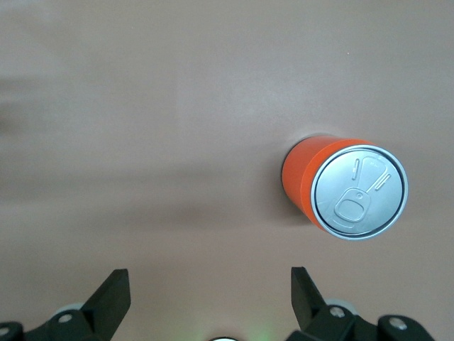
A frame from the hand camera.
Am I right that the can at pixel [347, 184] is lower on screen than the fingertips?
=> No.
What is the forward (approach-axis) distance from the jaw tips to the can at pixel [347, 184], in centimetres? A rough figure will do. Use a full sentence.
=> Depth-wise, along the approach, the can at pixel [347, 184] lies in front of the fingers by 29 centimetres.
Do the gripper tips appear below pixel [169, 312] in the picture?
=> No.
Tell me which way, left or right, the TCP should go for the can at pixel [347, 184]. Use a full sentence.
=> In the photo, the can at pixel [347, 184] is found to the right of the gripper.
